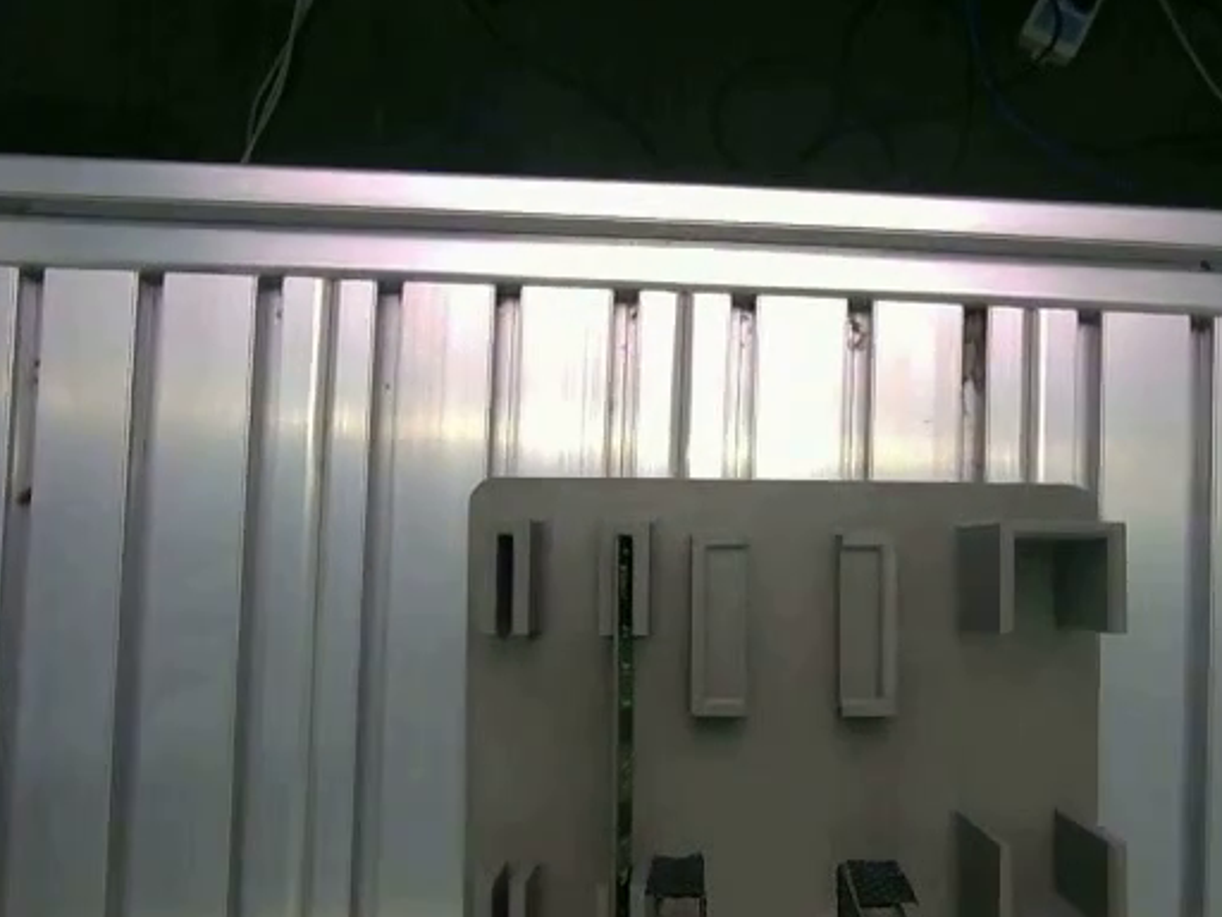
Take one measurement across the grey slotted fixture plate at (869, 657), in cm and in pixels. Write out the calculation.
Real size ≈ 20.6 cm
Edge pixels: (466, 779), (1096, 779)
Size in pixels = 1096 - 466 = 630 px
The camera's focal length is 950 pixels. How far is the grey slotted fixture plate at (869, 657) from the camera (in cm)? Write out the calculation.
Depth = focal length × real size / size in pixels = 950 × 20.6 / 630 = 31.1 cm
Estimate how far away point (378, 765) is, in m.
0.311
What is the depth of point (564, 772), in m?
0.305
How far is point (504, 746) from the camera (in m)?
0.305
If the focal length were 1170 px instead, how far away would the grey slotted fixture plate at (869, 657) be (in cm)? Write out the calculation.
Depth = focal length × real size / size in pixels = 1170 × 20.6 / 630 = 38.3 cm
